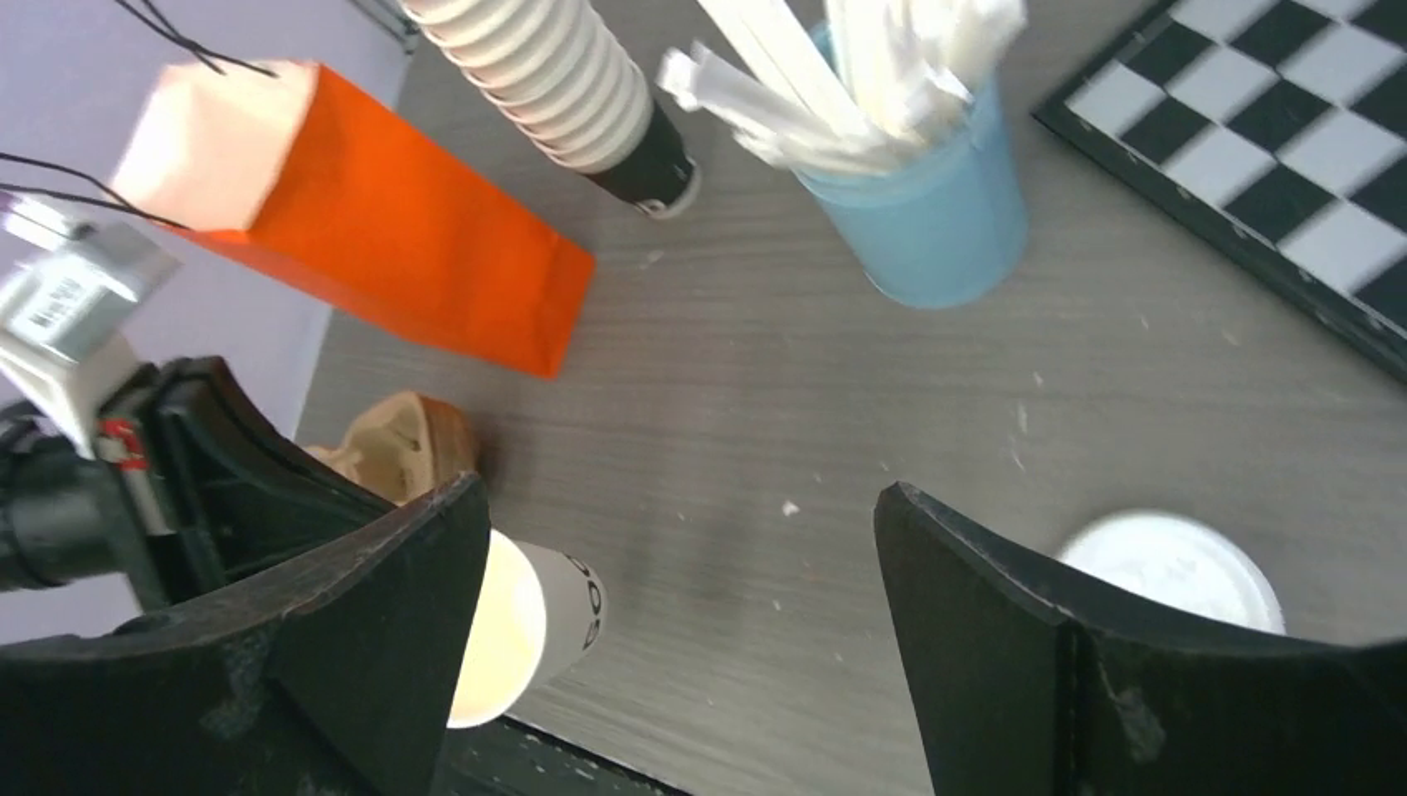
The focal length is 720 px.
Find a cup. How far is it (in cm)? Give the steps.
Location: (929, 219)
Edge pixels: (853, 250), (1014, 175)
Size in the image = √((1014 − 853)² + (250 − 175)²) = 178 px
Real size ≈ 9.2 cm
Depth = focal length × real size ÷ size in the image = 720 × 9.2 ÷ 178 = 37.2 cm
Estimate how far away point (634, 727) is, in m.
0.491
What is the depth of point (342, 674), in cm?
8.7
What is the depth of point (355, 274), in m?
0.443
